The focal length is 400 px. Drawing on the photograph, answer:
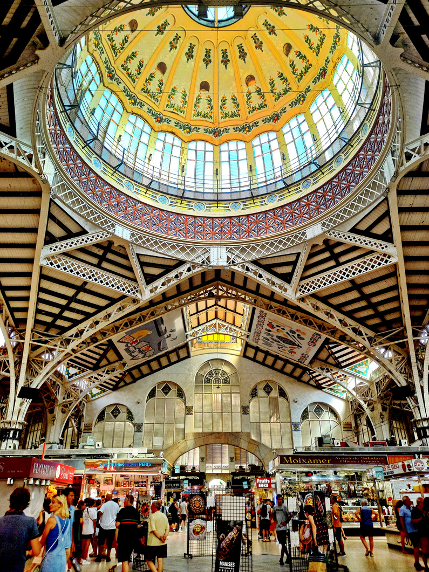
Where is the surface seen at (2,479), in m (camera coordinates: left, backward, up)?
(4.76, -8.98, -4.35)

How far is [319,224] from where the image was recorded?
17828 mm

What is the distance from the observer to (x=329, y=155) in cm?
1943

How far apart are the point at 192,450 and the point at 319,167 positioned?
77.5 feet

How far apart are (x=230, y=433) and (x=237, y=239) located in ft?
56.2

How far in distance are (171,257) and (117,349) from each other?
28.7 ft

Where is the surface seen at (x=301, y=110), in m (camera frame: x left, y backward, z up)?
(-4.78, -21.91, 9.65)

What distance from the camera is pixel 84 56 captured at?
704 inches

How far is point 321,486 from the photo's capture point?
66.3ft

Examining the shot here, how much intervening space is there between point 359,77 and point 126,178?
11.6 metres

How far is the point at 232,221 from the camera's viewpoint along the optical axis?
2097 cm

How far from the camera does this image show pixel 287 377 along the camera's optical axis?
32.1 metres

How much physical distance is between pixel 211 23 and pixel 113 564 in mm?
25076

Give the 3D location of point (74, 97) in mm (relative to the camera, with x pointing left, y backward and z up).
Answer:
(5973, -16945, 8020)

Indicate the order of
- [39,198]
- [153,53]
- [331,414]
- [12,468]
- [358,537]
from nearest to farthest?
[12,468], [39,198], [358,537], [153,53], [331,414]

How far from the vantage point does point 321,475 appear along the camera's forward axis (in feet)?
59.6

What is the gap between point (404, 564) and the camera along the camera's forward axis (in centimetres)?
929

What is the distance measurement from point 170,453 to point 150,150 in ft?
70.8

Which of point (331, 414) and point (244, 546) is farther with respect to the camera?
point (331, 414)

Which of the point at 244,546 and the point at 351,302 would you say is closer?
the point at 244,546

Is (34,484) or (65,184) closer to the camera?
(34,484)

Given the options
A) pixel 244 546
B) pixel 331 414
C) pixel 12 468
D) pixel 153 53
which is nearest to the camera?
pixel 12 468

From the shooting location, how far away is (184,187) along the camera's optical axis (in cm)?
2265
